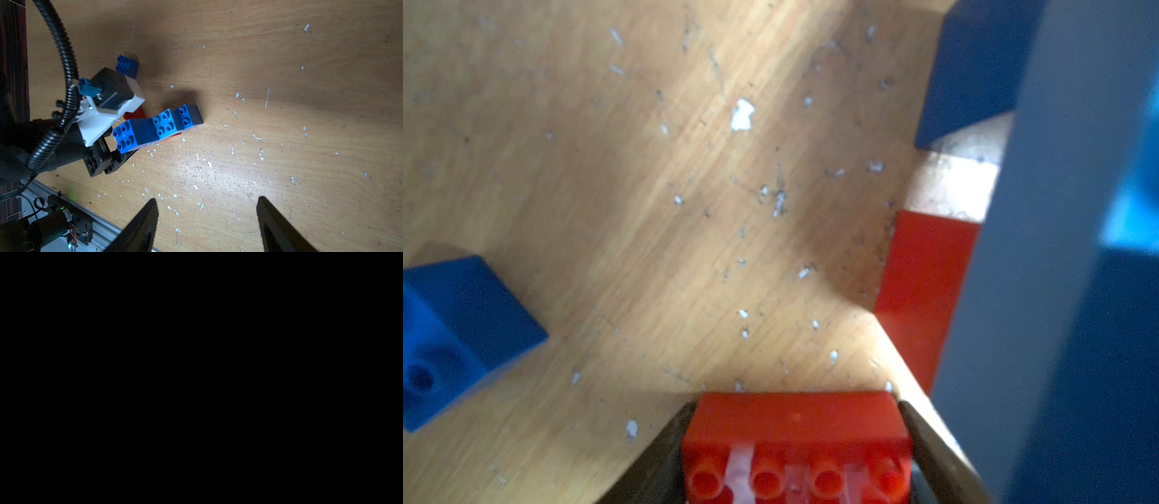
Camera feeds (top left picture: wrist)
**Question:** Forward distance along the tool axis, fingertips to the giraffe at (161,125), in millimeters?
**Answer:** 112 mm

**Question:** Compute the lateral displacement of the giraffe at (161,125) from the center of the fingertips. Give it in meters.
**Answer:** 0.060 m left

